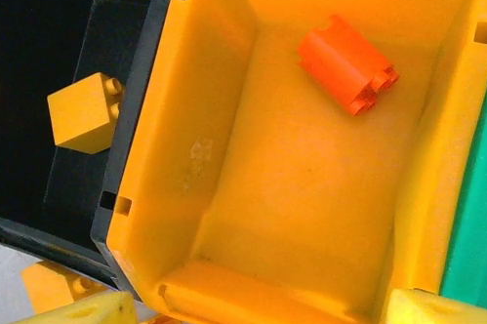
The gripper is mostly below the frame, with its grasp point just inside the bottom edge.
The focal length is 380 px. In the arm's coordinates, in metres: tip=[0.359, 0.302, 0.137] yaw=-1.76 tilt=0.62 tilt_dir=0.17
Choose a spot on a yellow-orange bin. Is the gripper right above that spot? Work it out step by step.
Yellow-orange bin: pixel (274, 211)
Spot straight below the gripper: (314, 256)
Error right in the picture ≈ -0.022 m
Error up in the picture ≈ 0.024 m
Picture right, in the arm's axes = (cos(yaw), sin(yaw)) = (cos(-1.76), sin(-1.76)) = (-0.188, -0.982)
Picture up, in the arm's axes = (-sin(yaw), cos(yaw)) = (0.982, -0.188)
Move = error right × picture right + error up × picture up = -0.022 × (-0.188, -0.982) + 0.024 × (0.982, -0.188) = (0.028, 0.017) m
Target = tip + move = (0.359, 0.302) + (0.028, 0.017) = (0.387, 0.319) m
Length of the move = √(0.028² + 0.017²) = 0.033 m
Lined up (within 0.02 m)? 0.033 ≥ 0.02, so no
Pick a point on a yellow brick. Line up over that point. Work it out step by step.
Yellow brick: pixel (84, 108)
Spot straight below the gripper: (314, 256)
Error right in the picture ≈ -0.123 m
Error up in the picture ≈ 0.082 m
Picture right, in the arm's axes = (cos(yaw), sin(yaw)) = (cos(-1.76), sin(-1.76)) = (-0.188, -0.982)
Picture up, in the arm's axes = (-sin(yaw), cos(yaw)) = (0.982, -0.188)
Move = error right × picture right + error up × picture up = -0.123 × (-0.188, -0.982) + 0.082 × (0.982, -0.188) = (0.104, 0.105) m
Target = tip + move = (0.359, 0.302) + (0.104, 0.105) = (0.463, 0.407) m
Length of the move = √(0.104² + 0.105²) = 0.148 m
Lined up to begin with (within 0.02 m)? 0.148 ≥ 0.02, so no
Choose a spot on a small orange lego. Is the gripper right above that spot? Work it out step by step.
Small orange lego: pixel (352, 71)
Spot straight below the gripper: (314, 256)
Error right in the picture ≈ 0.024 m
Error up in the picture ≈ 0.087 m
Picture right, in the arm's axes = (cos(yaw), sin(yaw)) = (cos(-1.76), sin(-1.76)) = (-0.188, -0.982)
Picture up, in the arm's axes = (-sin(yaw), cos(yaw)) = (0.982, -0.188)
Move = error right × picture right + error up × picture up = 0.024 × (-0.188, -0.982) + 0.087 × (0.982, -0.188) = (0.081, -0.040) m
Target = tip + move = (0.359, 0.302) + (0.081, -0.040) = (0.440, 0.262) m
Length of the move = √(0.081² + (-0.040)²) = 0.090 m
Lined up (within 0.02 m)? 0.090 ≥ 0.02, so no
